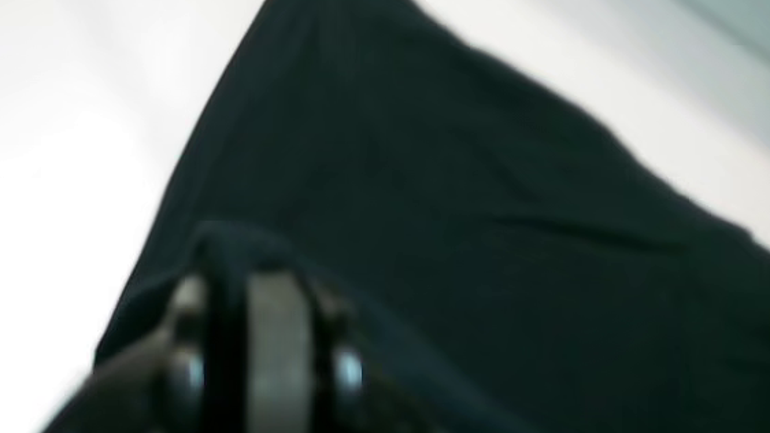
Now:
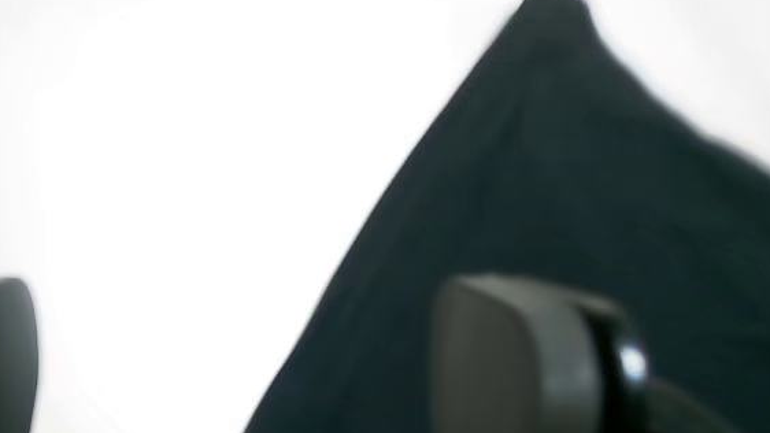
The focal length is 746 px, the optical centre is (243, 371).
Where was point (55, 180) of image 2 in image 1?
out of view
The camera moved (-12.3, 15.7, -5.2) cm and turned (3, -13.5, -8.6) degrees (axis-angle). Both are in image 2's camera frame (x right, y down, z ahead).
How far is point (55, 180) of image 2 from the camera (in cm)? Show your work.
Same point in image 1: out of view, so can't triangulate
Depth by eye: about 24.5 cm
